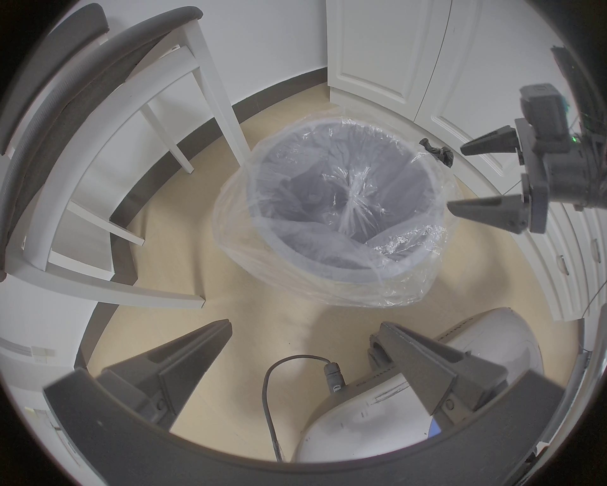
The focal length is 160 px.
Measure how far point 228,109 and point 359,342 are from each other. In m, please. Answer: 0.509
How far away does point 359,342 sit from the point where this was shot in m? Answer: 0.316
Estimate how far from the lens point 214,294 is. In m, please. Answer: 0.375
